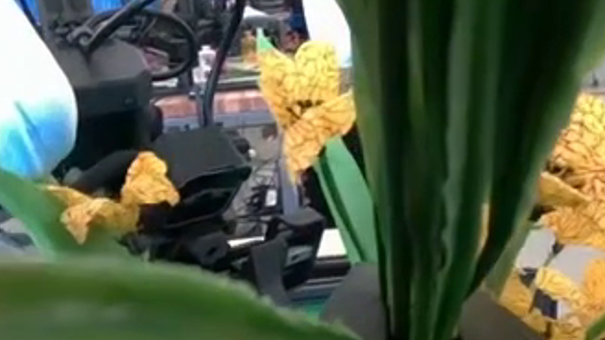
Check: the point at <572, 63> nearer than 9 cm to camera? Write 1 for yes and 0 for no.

1

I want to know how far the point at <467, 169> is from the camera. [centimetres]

7.1 cm

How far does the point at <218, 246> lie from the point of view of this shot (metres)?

0.346 m

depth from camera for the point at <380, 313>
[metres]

0.081 m

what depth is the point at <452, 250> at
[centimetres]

7.4 cm

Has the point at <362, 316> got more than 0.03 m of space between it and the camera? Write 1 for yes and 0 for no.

1

